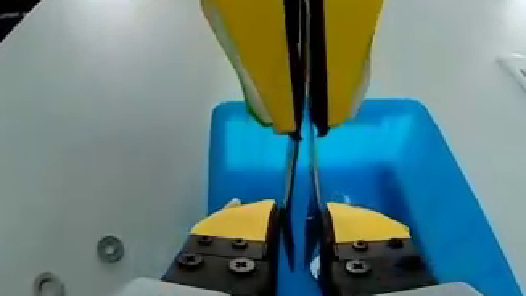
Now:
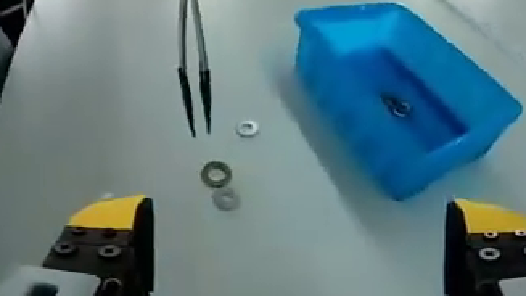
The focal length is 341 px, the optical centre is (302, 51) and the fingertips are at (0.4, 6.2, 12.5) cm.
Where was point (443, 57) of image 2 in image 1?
[450, 194]
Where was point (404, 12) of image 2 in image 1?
[422, 116]
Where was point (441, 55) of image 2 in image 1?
[449, 191]
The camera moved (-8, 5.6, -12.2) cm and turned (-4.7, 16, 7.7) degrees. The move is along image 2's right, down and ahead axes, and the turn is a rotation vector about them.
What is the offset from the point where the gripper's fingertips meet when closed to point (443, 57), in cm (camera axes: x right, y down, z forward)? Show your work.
Match in image 1: (450, 194)
Lens distortion: too large to triangulate
Estimated depth ≈ 28.7 cm
Right of the camera ≈ 12.6 cm
Down from the camera ≈ 0.5 cm
Offset = (right, down, depth) - fingertips = (12.6, 0.5, 28.7) - (0.4, 6.2, 12.5) = (12.2, -5.7, 16.2) cm
If I closed now, would that point be between the fingertips? no
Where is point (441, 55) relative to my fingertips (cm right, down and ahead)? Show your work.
Match in image 1: (449, 191)
Lens distortion: too large to triangulate
Estimated depth ≈ 29.0 cm
Right of the camera ≈ 12.6 cm
Down from the camera ≈ 0.4 cm
Offset = (right, down, depth) - fingertips = (12.6, 0.4, 29.0) - (0.4, 6.2, 12.5) = (12.2, -5.8, 16.5) cm
If I closed now, would that point be between the fingertips? no
